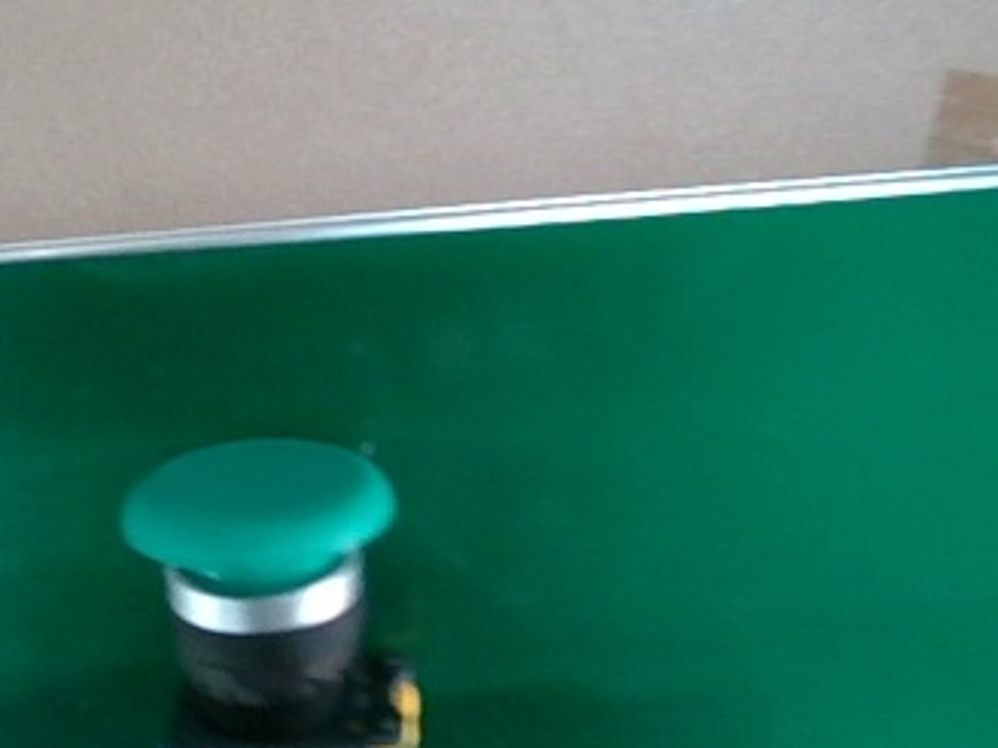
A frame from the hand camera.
Looking through the camera, the green-capped button seen at (247, 515) is about 7 in away.
The estimated distance from the green tray seen at (966, 524) to the green-capped button seen at (247, 515) is 5 in.
